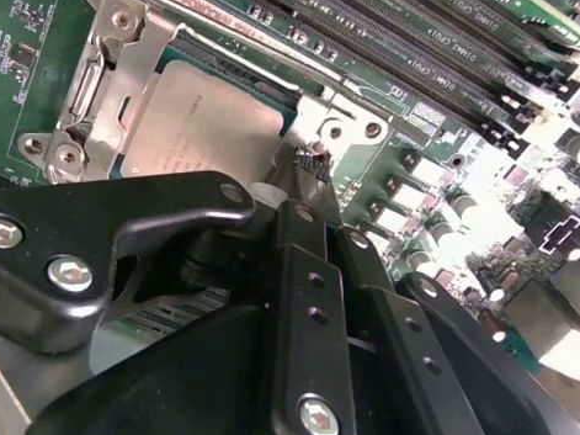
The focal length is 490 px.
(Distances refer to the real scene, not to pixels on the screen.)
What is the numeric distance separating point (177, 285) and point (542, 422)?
0.077m

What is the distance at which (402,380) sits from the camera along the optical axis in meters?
0.083

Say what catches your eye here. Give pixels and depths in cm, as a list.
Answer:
- cpu cover (132, 37): 13.4 cm

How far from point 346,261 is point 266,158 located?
0.167 ft

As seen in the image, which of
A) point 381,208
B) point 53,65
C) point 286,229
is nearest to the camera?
point 286,229

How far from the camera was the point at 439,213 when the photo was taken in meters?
0.177

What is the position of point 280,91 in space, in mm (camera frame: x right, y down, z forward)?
(-3, -38, 146)

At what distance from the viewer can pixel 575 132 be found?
163 mm

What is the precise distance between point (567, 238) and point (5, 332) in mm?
172

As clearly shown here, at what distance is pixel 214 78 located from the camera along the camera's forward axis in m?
0.139

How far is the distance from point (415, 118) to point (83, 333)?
0.122m

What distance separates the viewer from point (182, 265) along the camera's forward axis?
0.109m

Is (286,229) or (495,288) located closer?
(286,229)

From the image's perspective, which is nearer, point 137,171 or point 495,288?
point 137,171

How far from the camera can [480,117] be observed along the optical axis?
6.16 inches

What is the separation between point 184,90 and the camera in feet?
0.457

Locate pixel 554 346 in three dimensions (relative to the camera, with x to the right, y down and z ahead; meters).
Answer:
(0.092, 0.045, 0.174)

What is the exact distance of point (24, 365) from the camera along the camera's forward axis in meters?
0.067
